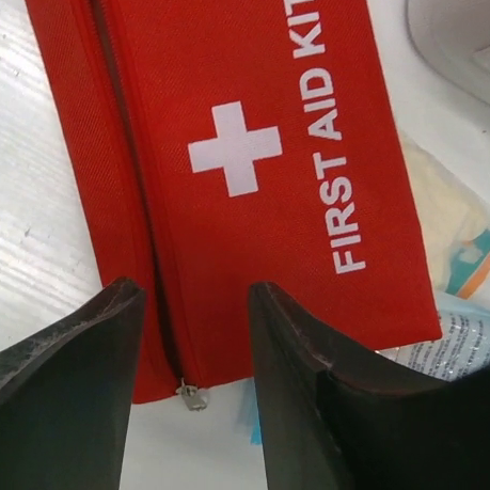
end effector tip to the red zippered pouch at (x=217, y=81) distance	3 inches
